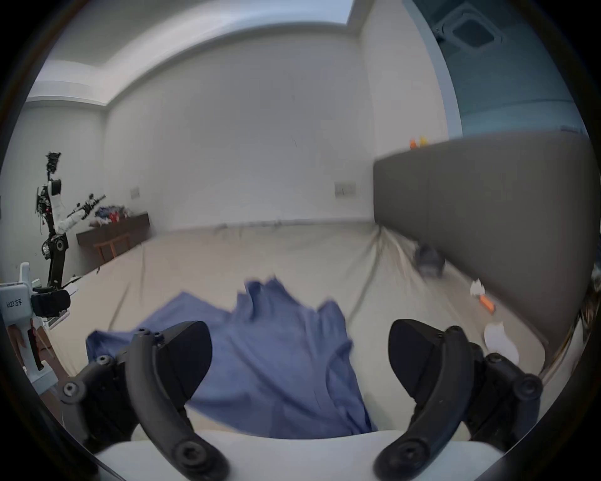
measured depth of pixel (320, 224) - 1.329 meters
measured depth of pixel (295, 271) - 0.649 meters
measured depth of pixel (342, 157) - 1.300 meters
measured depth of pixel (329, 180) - 1.360 meters
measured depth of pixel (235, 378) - 0.244 meters
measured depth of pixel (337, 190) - 1.384 meters
